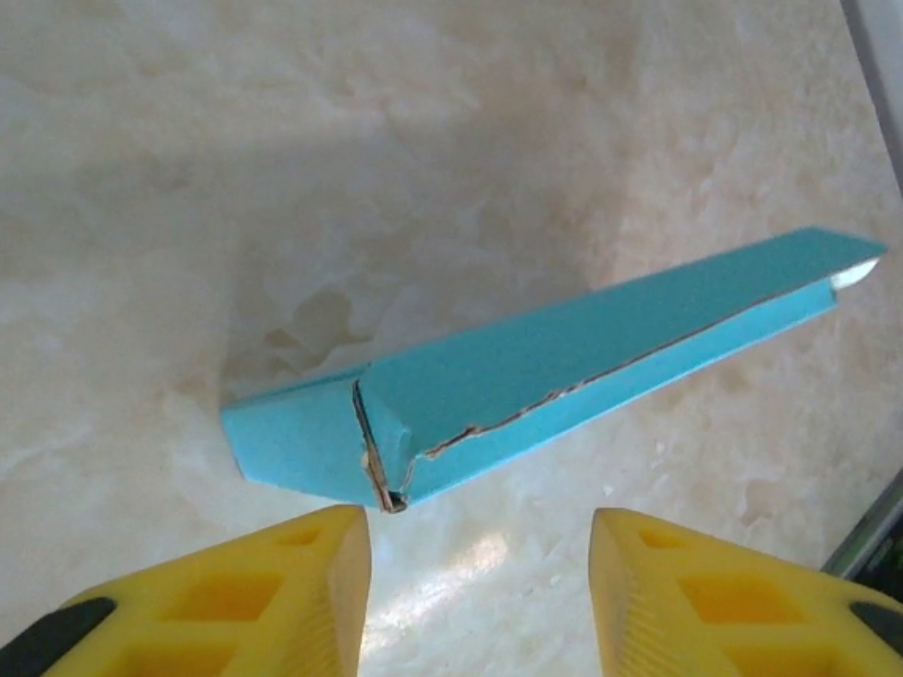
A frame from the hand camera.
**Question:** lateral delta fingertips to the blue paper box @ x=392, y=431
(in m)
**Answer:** 0.017 m to the left

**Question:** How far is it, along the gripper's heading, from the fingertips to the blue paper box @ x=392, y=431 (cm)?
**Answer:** 3.2 cm

